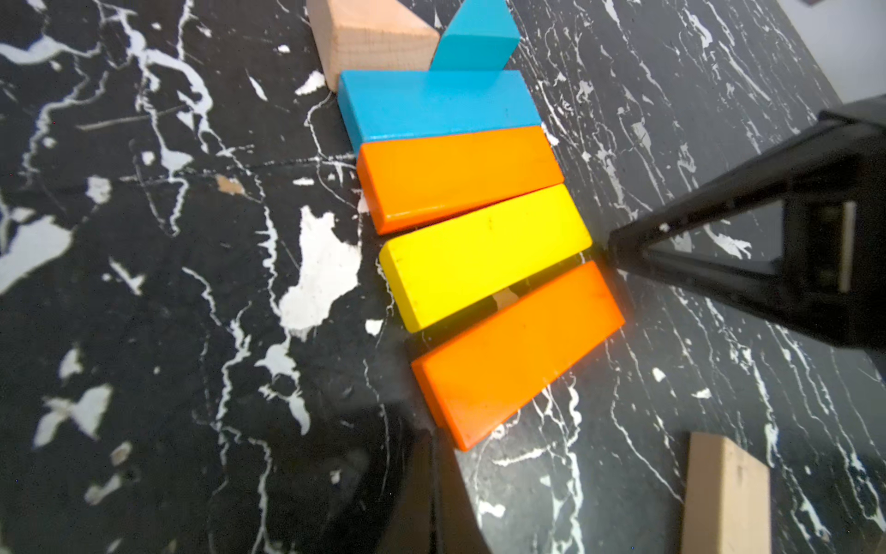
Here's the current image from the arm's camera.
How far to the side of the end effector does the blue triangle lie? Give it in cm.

right by 2.0 centimeters

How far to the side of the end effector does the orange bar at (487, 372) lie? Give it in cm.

right by 1.8 centimeters

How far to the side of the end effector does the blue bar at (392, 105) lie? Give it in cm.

left by 1.6 centimeters

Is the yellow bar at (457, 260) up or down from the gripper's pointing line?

up

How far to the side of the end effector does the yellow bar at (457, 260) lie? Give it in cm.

right by 0.8 centimeters

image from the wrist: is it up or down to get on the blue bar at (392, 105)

up

